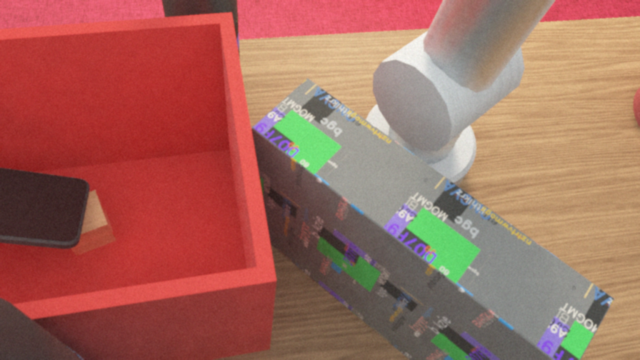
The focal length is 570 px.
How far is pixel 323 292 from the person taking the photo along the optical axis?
1.596ft

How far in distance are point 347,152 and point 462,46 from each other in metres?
0.108

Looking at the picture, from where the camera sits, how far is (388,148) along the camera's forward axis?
368mm

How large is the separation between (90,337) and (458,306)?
22.0cm

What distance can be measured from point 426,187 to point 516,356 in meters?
0.113

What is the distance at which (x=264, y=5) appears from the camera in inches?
59.86

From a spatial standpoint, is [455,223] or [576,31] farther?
[576,31]

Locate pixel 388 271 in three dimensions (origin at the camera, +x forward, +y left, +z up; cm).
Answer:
(37.6, -4.5, -6.1)

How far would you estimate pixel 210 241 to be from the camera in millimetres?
495

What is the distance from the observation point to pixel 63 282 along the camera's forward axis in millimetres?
466

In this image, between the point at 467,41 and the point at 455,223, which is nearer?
the point at 455,223

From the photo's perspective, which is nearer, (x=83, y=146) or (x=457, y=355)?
(x=457, y=355)

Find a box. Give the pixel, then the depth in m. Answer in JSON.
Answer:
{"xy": [412, 243], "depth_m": 0.337}

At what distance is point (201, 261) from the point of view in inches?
19.14

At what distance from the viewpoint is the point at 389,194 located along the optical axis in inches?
13.83

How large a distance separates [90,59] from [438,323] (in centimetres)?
30.3

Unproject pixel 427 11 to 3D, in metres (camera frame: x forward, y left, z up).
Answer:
(1.569, -0.297, 0.464)

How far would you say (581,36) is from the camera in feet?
2.185
